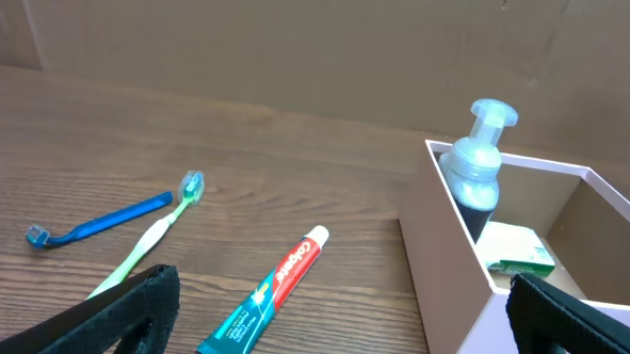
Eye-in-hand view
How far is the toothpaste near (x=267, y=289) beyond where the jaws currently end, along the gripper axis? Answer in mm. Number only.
127
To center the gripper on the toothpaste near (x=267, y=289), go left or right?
left
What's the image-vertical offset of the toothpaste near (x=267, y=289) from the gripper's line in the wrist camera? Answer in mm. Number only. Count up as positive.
-134
